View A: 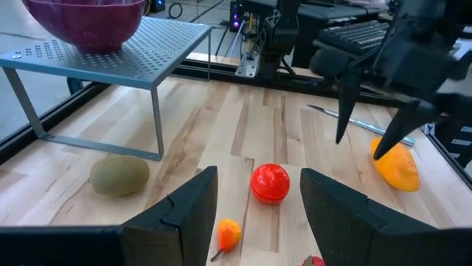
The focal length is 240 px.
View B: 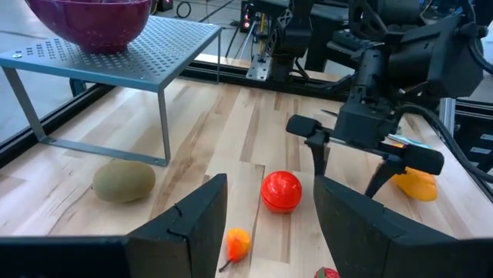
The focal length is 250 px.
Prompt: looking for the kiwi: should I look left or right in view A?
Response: Left.

